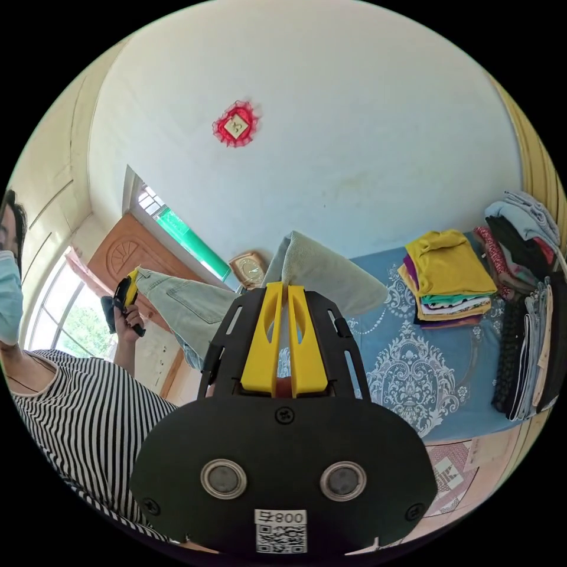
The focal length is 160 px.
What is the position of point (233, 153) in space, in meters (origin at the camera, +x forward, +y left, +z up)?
(0.729, 0.293, 0.769)

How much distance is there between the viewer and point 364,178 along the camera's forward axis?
0.676m

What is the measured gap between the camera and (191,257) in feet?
7.431

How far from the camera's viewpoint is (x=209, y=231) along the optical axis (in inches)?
51.12

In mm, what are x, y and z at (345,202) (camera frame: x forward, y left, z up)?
(811, -343, 483)

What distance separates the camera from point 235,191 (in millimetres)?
930

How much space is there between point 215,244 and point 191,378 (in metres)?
2.572

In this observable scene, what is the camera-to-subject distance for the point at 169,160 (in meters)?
0.790

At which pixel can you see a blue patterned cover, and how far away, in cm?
(413, 366), 51.4 cm

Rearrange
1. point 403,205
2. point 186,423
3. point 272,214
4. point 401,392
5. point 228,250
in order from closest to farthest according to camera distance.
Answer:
point 186,423 < point 401,392 < point 403,205 < point 272,214 < point 228,250

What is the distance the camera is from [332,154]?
0.629 metres

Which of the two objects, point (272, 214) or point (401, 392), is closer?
point (401, 392)

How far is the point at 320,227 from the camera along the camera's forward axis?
38.93 inches

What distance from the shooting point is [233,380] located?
0.059 m

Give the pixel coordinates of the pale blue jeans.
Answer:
(195, 307)

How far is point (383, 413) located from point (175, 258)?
269.4cm

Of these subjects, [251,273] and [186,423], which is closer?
[186,423]

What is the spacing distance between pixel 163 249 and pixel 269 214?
1.901m

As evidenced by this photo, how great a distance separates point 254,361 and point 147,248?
2.625 meters
